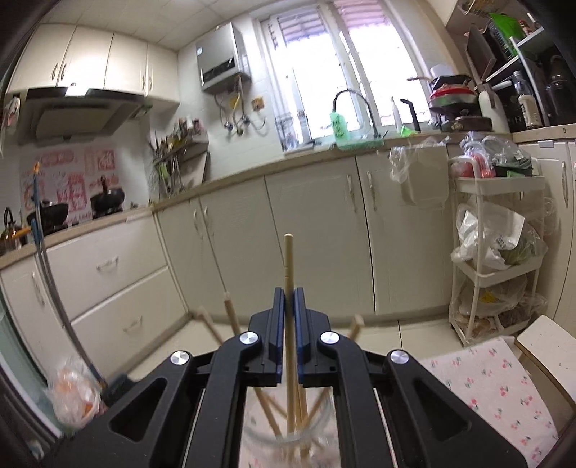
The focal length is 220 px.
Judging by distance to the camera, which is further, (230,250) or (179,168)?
(179,168)

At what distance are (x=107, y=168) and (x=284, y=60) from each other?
1.626m

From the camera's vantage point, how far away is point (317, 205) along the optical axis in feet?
2.810

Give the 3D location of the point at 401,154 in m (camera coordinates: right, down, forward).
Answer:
(0.359, -0.280, 0.612)

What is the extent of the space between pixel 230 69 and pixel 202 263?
1.293m

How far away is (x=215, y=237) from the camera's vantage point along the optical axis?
1054 millimetres

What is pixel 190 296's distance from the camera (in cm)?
126.2

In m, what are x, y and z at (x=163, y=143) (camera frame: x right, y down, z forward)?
(-1.049, -0.815, 1.492)

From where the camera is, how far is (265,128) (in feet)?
4.508

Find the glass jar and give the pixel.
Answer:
[288,439]

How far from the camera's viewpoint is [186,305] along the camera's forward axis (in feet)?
4.288

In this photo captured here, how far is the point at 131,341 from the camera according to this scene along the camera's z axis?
33.79 inches

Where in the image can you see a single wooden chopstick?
(288, 259)

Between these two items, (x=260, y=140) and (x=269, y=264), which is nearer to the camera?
(x=269, y=264)

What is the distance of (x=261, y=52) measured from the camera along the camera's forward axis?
1203mm

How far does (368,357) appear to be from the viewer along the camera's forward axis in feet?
0.230

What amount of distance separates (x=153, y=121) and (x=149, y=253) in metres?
1.281

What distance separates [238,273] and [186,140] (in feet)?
3.562

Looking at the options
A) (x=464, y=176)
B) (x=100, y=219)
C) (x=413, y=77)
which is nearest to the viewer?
(x=464, y=176)
